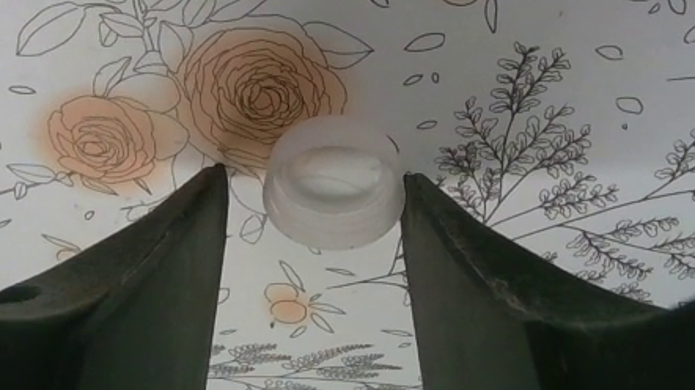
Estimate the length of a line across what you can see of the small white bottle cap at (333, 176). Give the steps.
Physical size: about 3.3 cm
Endpoints: (333, 117), (333, 249)
Size in the image = 249 - 117 = 132 px
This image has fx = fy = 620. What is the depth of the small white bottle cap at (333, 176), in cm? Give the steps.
Distance = focal length * physical size / size in the image = 620 * 3.3 / 132 = 15.5 cm
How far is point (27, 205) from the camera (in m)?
0.163
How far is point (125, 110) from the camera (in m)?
0.146
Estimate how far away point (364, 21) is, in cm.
13.2
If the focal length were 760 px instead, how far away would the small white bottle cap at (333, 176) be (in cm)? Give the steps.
Distance = focal length * physical size / size in the image = 760 * 3.3 / 132 = 19.0 cm
